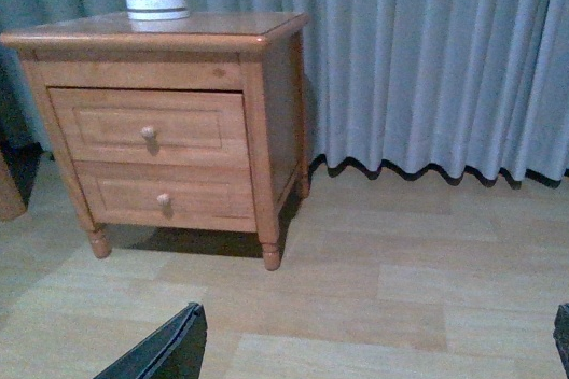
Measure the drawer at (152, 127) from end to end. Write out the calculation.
True span ≈ 35.6 cm
Edge pixels: (59, 124), (245, 130)
Span in pixels = √((245 − 59)² + (130 − 124)²) = 186 px
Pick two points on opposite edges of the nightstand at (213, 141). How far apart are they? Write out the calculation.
True span ≈ 53.9 cm
Edge pixels: (52, 141), (305, 141)
Span in pixels = 305 − 52 = 253 px
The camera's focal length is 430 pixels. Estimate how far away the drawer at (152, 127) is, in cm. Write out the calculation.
Distance = focal length × true span ÷ span in pixels = 430 × 35.6 ÷ 186 = 82.3 cm
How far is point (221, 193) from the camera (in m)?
0.84
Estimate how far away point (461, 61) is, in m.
1.05
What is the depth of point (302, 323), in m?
0.84
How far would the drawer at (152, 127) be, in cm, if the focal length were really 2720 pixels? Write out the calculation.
Distance = focal length × true span ÷ span in pixels = 2720 × 35.6 ÷ 186 = 520.6 cm
